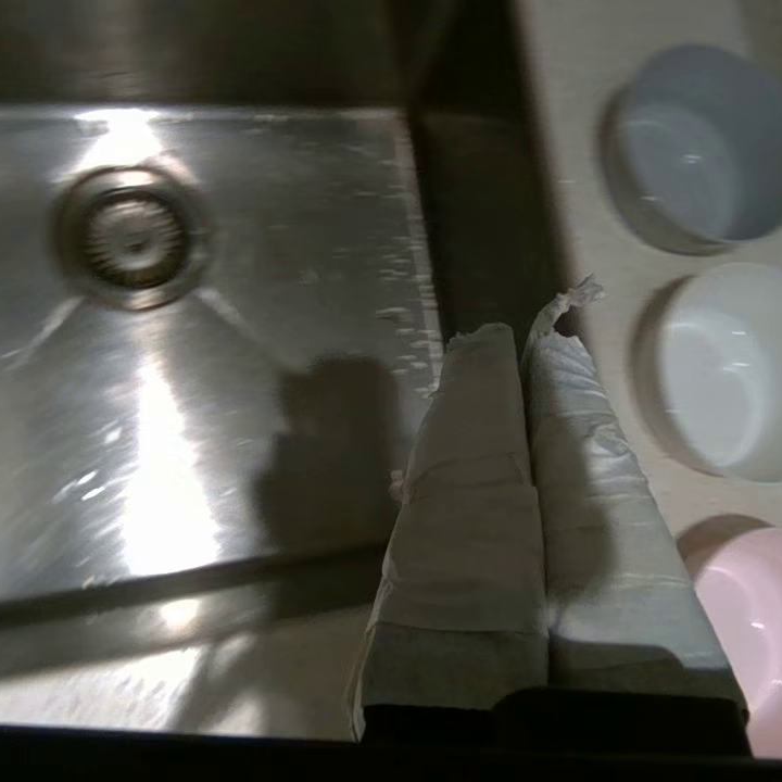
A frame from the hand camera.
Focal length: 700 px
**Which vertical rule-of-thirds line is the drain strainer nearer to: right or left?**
left

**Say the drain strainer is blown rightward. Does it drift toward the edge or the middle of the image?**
the middle

